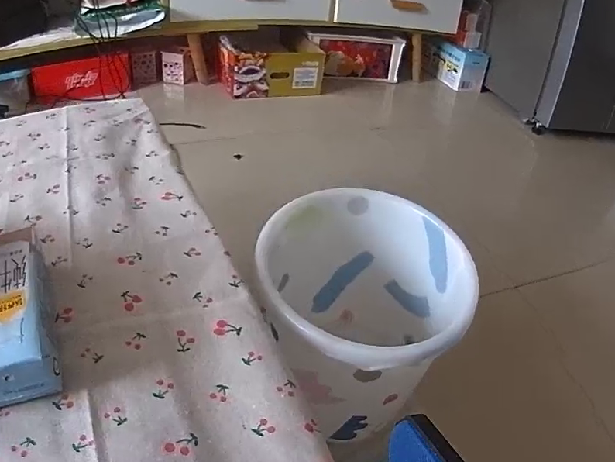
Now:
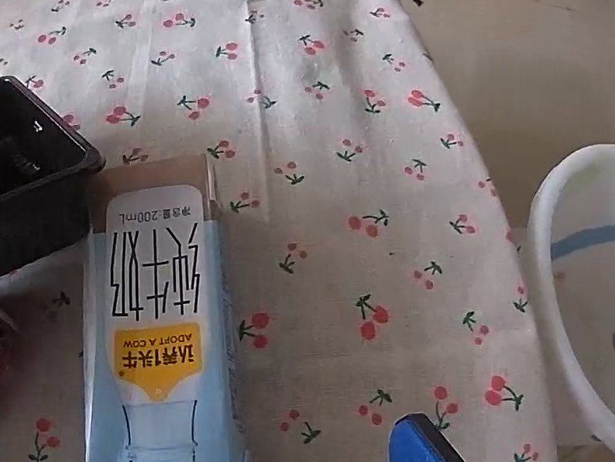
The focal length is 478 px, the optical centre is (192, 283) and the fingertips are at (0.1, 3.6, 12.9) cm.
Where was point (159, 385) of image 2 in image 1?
[5, 317]
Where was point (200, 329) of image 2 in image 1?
[25, 291]
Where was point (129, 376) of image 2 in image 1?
out of view
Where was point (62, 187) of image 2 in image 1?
out of view
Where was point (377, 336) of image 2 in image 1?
[135, 308]
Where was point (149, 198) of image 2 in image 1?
[3, 248]
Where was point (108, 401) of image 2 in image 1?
out of view
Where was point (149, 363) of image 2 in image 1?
[1, 309]
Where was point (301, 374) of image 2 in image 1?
[91, 331]
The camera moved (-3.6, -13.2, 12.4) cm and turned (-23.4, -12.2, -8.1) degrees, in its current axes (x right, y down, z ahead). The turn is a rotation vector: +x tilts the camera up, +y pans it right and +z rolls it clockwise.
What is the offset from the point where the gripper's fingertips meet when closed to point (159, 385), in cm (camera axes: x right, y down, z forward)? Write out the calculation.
In image 1: (5, 317)
Lens distortion: small
With the camera's turn undone = (5, 317) rotated by (23.4, 12.2, 8.1) degrees = (119, 99)
Shift in y = 99 - 385 = -286 px
Pixels from centre = 99 - 283 = -184 px
Depth = (focal length * move down - pixels from centre * move ahead) / shift = (478 * (-13.2) - (-184) * 12.4) / (-286) = (-6309.6 - (-2281.6)) / (-286) = -4028 / (-286) = 14.1 cm
Right of the camera = (x - centre x) * depth / focal length = (159 - 192) * 14.1 / 478 = -1.0 cm
Down from the camera = (y - centre y) * depth / focal length = (385 - 283) * 14.1 / 478 = 3.0 cm
Offset = (right, down, depth) - fingertips = (-1.0, 3.0, 14.1) - (0.1, 3.6, 12.9) = (-1.1, -0.6, 1.2) cm
Between the fingers? maybe
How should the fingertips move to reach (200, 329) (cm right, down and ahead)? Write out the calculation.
In image 1: (25, 291)
Lens distortion: small
With the camera's turn undone = (25, 291) rotated by (23.4, 12.2, 8.1) degrees = (139, 72)
Shift in y = 72 - 329 = -257 px
Pixels from centre = 72 - 283 = -211 px
Depth = (focal length * move down - pixels from centre * move ahead) / shift = (478 * (-13.2) - (-211) * 12.4) / (-257) = (-6309.6 - (-2616.4)) / (-257) = -3693.2 / (-257) = 14.4 cm
Right of the camera = (x - centre x) * depth / focal length = (200 - 192) * 14.4 / 478 = 0.2 cm
Down from the camera = (y - centre y) * depth / focal length = (329 - 283) * 14.4 / 478 = 1.4 cm
Offset = (right, down, depth) - fingertips = (0.2, 1.4, 14.4) - (0.1, 3.6, 12.9) = (0.1, -2.2, 1.5) cm
Between the fingers? no
